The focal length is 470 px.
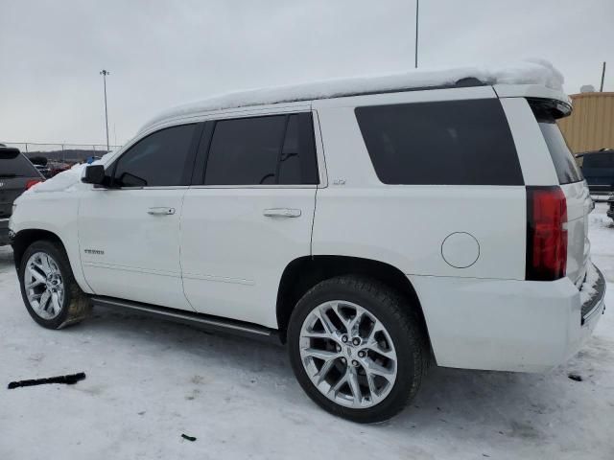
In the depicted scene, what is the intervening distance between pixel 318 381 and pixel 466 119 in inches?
68.3

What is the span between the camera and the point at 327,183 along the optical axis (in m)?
2.83

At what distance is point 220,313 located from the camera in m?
3.30

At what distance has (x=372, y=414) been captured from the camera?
8.92 ft

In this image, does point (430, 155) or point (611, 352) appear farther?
point (611, 352)

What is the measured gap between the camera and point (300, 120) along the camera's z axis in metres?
3.02

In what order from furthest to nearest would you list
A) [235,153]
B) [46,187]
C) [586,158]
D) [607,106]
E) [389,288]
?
[607,106] → [586,158] → [46,187] → [235,153] → [389,288]

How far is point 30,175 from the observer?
7410mm

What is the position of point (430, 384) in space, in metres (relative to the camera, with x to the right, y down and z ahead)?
(0.86, 1.08, 3.32)

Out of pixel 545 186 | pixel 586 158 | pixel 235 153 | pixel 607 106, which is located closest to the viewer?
pixel 545 186

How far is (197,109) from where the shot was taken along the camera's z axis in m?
3.54

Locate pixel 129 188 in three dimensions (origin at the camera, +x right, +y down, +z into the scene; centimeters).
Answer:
(-141, -33, 375)

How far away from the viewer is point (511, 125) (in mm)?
2379

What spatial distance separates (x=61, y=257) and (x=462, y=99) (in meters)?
3.55

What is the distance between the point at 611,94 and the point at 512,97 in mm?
21041

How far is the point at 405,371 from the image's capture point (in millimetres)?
2580

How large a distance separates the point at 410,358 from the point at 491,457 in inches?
25.4

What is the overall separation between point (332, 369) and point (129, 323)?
99.2 inches

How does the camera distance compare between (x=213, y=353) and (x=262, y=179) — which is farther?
(x=213, y=353)

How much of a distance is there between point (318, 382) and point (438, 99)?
1784 millimetres

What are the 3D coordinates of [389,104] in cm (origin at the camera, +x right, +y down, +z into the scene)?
(47, -72, 272)

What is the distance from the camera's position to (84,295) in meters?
4.27

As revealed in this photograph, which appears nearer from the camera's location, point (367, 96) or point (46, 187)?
point (367, 96)
